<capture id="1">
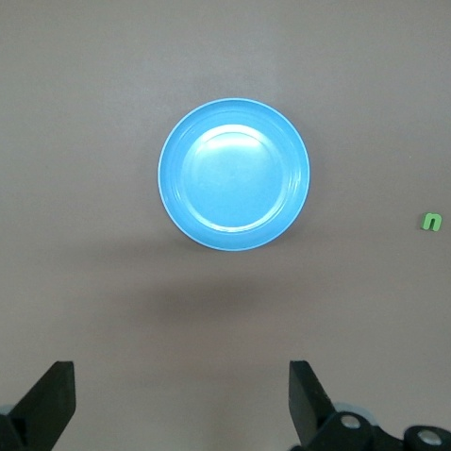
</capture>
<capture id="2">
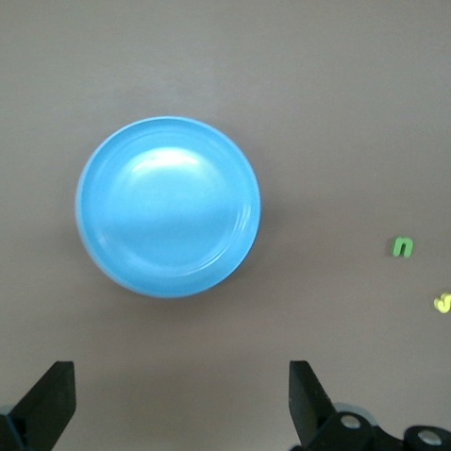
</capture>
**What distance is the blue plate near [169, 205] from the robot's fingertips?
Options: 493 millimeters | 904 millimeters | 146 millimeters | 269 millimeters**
269 millimeters

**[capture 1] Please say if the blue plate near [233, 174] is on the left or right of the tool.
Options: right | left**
right

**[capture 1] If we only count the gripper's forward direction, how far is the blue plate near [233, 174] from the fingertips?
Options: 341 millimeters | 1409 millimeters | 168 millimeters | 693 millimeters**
341 millimeters

